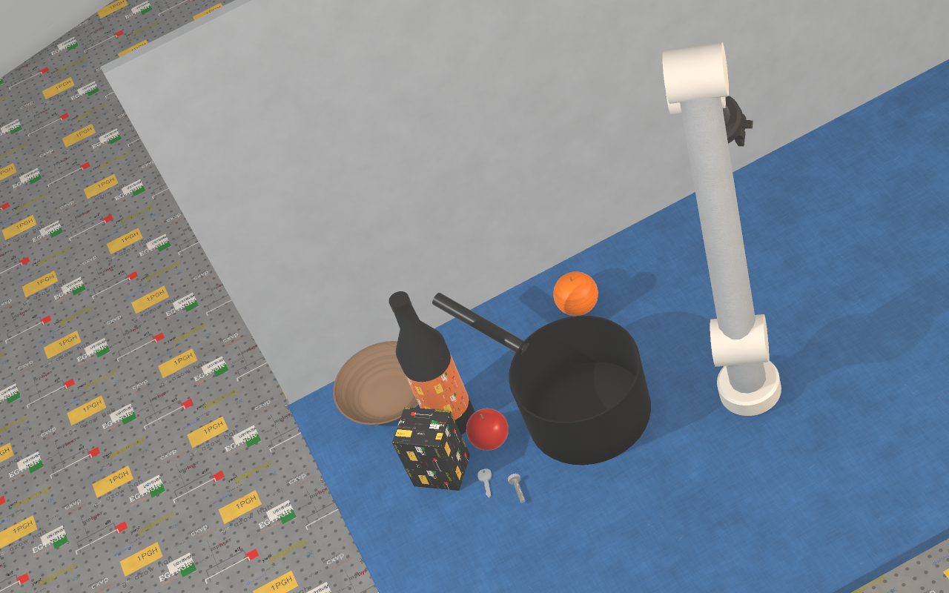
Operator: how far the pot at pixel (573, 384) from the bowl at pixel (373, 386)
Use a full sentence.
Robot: Taking depth into account, the pot at pixel (573, 384) and the bowl at pixel (373, 386) are 0.33 meters apart.
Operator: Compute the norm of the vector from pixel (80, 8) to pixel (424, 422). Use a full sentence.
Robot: The Euclidean distance from pixel (80, 8) to pixel (424, 422) measures 2.84 meters.
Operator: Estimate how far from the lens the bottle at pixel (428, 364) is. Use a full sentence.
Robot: The distance from the camera to the bottle at pixel (428, 364) is 2.47 meters.
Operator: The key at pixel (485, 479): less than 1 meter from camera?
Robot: Nope
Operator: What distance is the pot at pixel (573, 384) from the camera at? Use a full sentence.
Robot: The camera depth at the pot at pixel (573, 384) is 2.61 meters.
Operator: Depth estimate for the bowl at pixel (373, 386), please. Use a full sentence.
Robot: The distance between the camera and the bowl at pixel (373, 386) comes out to 2.71 meters.
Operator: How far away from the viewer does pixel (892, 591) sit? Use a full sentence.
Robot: The photo places pixel (892, 591) at a depth of 3.13 meters.
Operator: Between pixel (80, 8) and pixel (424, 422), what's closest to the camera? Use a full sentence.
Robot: Of pixel (80, 8) and pixel (424, 422), the lower depth value goes to pixel (424, 422).
